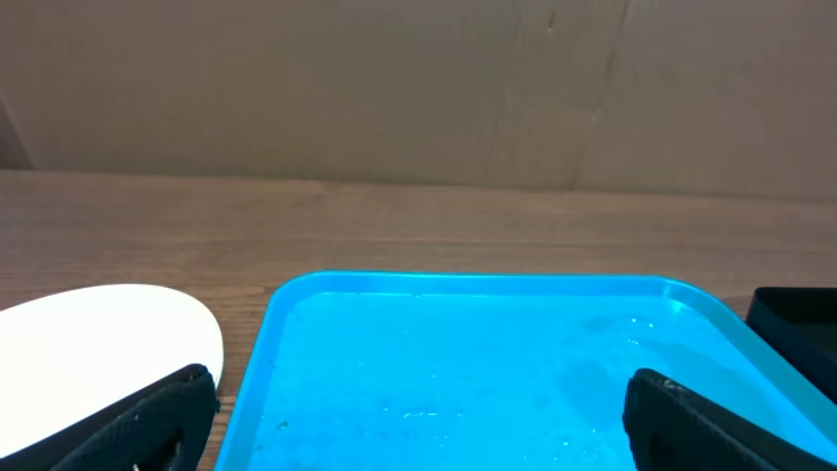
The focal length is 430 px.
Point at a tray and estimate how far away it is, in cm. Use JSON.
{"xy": [423, 372], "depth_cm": 30.7}
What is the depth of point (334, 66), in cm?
53.8
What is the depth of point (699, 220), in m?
0.56
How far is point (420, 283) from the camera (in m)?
0.39
